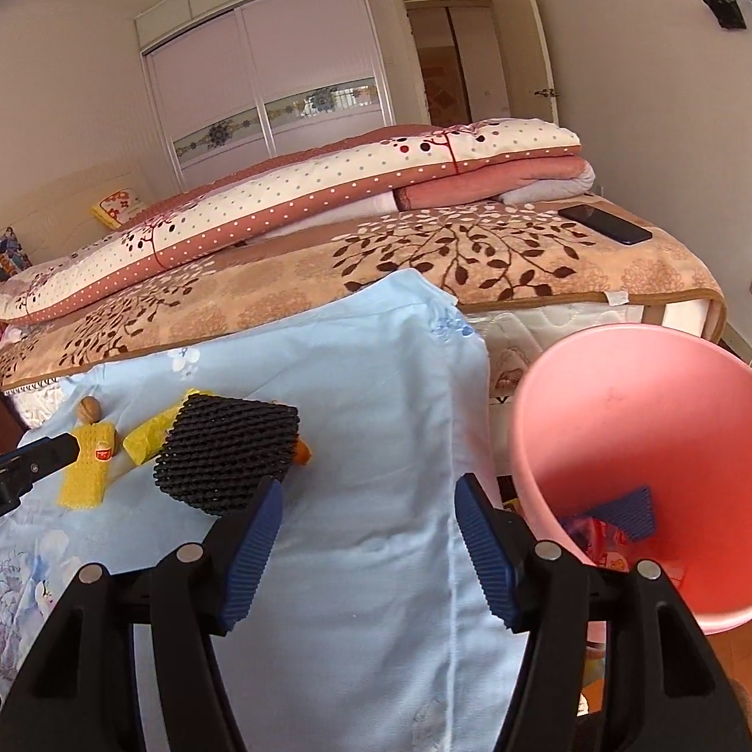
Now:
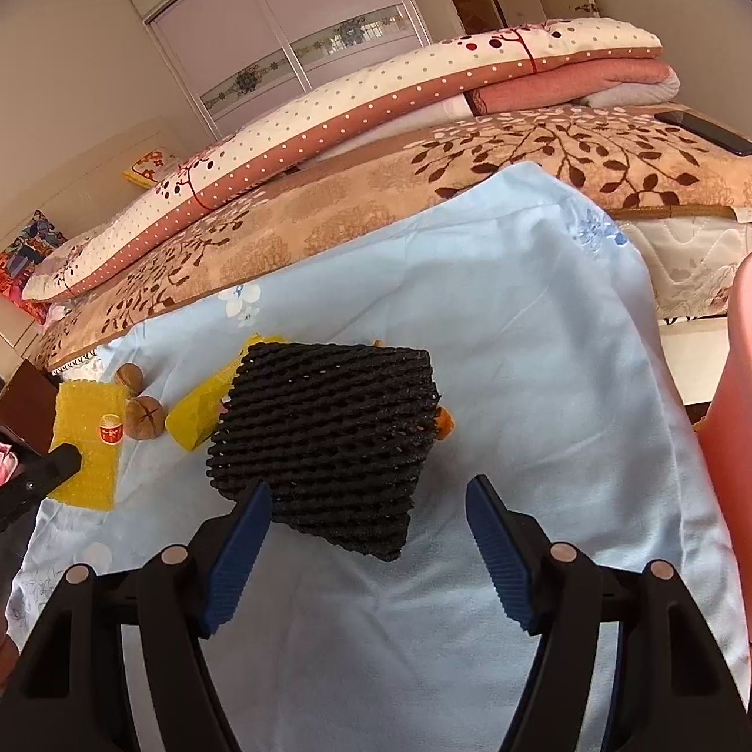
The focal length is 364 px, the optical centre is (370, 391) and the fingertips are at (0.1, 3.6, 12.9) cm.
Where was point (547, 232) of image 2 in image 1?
[411, 326]
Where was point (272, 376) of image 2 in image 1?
[201, 416]
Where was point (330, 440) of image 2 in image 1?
[232, 456]
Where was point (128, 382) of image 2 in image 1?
[90, 411]
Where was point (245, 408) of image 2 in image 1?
[182, 435]
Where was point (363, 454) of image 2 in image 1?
[250, 465]
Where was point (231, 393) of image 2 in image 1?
[173, 425]
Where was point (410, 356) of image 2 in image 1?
[284, 409]
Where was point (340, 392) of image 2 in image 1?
[241, 428]
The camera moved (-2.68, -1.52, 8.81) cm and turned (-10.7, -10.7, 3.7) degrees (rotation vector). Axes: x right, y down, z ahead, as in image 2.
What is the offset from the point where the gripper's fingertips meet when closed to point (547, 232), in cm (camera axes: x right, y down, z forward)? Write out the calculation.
Match in image 1: (411, 326)
Lens distortion: too large to triangulate
Depth by eye ≈ 20.0 cm
Right of the camera ≈ 11.5 cm
Down from the camera ≈ -10.3 cm
Offset = (right, down, depth) - fingertips = (11.5, -10.3, 20.0) - (0.1, 3.6, 12.9) = (11.4, -13.9, 7.1) cm
Between the fingers? no
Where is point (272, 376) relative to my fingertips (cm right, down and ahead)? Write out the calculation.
Match in image 1: (201, 416)
Lens distortion: too large to triangulate
Depth by eye ≈ 15.8 cm
Right of the camera ≈ -4.4 cm
Down from the camera ≈ -0.7 cm
Offset = (right, down, depth) - fingertips = (-4.4, -0.7, 15.8) - (0.1, 3.6, 12.9) = (-4.5, -4.3, 2.9) cm
Between the fingers? no
